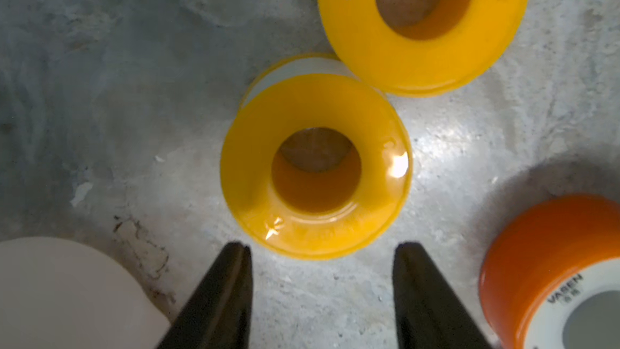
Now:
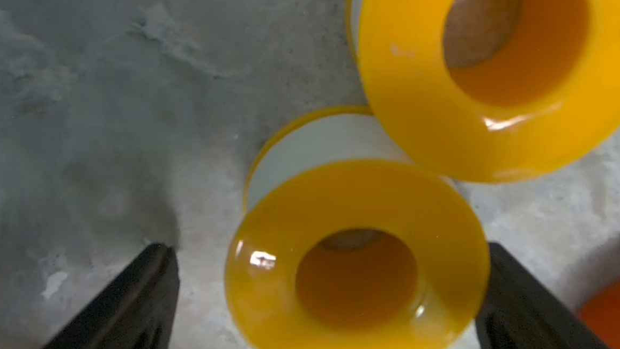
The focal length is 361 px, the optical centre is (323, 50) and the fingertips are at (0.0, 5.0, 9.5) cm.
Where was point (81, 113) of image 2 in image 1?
[115, 50]
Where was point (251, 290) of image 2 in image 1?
[238, 179]
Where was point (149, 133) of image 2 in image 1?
[165, 68]
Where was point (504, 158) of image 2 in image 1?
[419, 75]
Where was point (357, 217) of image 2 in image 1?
[315, 119]
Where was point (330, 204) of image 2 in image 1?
[296, 108]
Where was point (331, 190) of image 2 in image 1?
[296, 98]
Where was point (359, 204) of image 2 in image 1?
[316, 108]
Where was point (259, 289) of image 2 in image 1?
[244, 178]
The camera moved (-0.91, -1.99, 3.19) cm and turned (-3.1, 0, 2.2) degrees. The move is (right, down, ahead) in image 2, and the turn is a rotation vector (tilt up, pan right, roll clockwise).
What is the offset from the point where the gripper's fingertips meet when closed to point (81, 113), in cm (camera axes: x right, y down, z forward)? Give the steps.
In image 1: (115, 50)
Lens distortion: small
With the camera's turn undone = (115, 50) rotated by (3.1, 0, -2.2) degrees = (115, 38)
Shift in y = 38 - 113 = -75 px
Pixels from centre = 38 - 50 = -12 px
Depth = (focal length × move down - pixels from centre × move ahead) / shift = (361 × (-1.99) - (-12) × 3.19) / (-75) = (-718.39 - (-38.28)) / (-75) = -680.11 / (-75) = 9.1 cm
Right of the camera = (x - centre x) × depth / focal length = (81 - 323) × 9.1 / 361 = -6.1 cm
Down from the camera = (y - centre y) × depth / focal length = (113 - 50) × 9.1 / 361 = 1.6 cm
From the fingertips = (right, down, depth) - fingertips = (-6.1, 1.6, 9.1) - (0.0, 5.0, 9.5) = (-6.1, -3.4, -0.4) cm
Between the fingers? no
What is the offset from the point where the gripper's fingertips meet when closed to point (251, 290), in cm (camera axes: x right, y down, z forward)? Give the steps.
In image 1: (238, 179)
Lens distortion: small
With the camera's turn undone = (238, 179) rotated by (3.1, 0, -2.2) degrees = (244, 160)
Shift in y = 160 - 290 = -130 px
Pixels from centre = 160 - 50 = 110 px
Depth = (focal length × move down - pixels from centre × move ahead) / shift = (361 × (-1.99) - 110 × 3.19) / (-130) = (-718.39 - 350.9) / (-130) = -1069.29 / (-130) = 8.2 cm
Right of the camera ≈ -1.6 cm
Down from the camera ≈ 5.1 cm
From the fingertips = (right, down, depth) - fingertips = (-1.6, 5.1, 8.2) - (0.0, 5.0, 9.5) = (-1.6, 0.1, -1.3) cm
Between the fingers? yes
